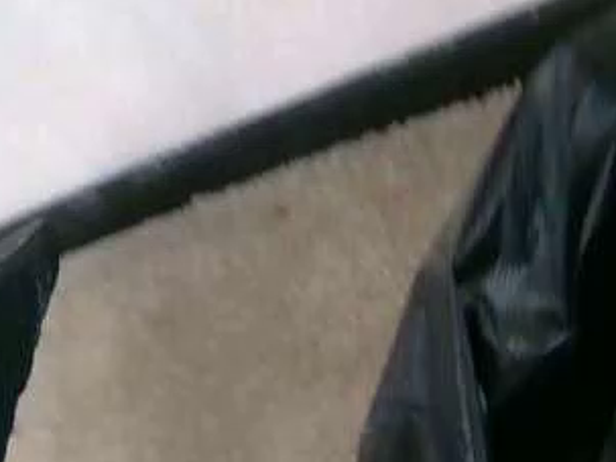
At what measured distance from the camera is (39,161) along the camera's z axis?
52.1 cm

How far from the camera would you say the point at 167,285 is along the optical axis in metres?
0.547

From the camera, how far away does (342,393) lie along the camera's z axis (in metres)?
0.464

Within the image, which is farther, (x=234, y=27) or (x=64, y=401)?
(x=64, y=401)

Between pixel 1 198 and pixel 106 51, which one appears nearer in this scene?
pixel 106 51

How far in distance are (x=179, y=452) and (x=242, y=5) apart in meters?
0.252

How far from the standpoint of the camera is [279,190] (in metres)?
0.538

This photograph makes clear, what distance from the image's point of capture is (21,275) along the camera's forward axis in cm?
10.1

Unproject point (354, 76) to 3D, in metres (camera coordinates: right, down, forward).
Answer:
(0.033, -0.085, 0.483)

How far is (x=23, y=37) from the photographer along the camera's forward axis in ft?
1.407

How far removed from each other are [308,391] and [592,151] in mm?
338

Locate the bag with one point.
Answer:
[604,344]

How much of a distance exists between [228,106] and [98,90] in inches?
3.77

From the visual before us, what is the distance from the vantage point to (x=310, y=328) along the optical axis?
0.490 m

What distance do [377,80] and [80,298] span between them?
11.80 inches

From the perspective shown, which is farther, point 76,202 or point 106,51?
point 76,202

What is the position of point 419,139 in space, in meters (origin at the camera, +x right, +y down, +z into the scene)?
(0.083, -0.053, 0.506)

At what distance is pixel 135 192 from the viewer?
55.1cm
